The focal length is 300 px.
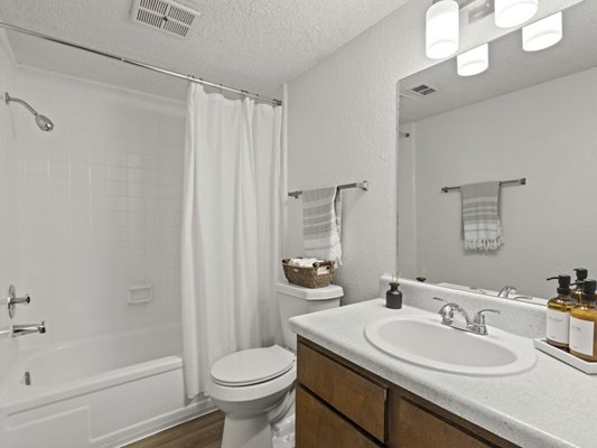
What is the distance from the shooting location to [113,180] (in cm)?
236

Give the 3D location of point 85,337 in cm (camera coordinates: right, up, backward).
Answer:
(-153, -82, -223)

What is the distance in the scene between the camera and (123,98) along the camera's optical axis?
2.39 meters

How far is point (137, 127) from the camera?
2.46 m

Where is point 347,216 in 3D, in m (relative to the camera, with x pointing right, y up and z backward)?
(0.29, 0.04, -1.73)

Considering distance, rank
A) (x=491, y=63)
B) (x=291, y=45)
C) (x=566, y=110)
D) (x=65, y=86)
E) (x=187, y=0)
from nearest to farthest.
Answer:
(x=566, y=110) → (x=491, y=63) → (x=187, y=0) → (x=291, y=45) → (x=65, y=86)

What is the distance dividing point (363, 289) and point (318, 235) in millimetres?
400

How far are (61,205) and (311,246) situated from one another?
1808 mm

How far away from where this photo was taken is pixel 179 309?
8.60 ft

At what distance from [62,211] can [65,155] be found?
40cm

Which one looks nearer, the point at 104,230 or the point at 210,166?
the point at 210,166

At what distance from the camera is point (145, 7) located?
1.46 m

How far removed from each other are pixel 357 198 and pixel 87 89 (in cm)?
213

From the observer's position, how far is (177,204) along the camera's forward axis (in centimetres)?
265

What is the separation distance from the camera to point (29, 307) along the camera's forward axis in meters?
2.06

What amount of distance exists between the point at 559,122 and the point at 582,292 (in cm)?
55

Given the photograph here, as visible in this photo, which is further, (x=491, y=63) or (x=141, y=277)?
(x=141, y=277)

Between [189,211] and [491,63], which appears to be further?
[189,211]

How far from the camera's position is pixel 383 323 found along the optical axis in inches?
42.9

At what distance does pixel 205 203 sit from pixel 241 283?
565 millimetres

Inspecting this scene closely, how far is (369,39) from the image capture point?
161 centimetres

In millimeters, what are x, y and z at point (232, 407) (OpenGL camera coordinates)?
(-299, -836, -1386)

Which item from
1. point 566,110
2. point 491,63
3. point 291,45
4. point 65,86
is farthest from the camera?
point 65,86
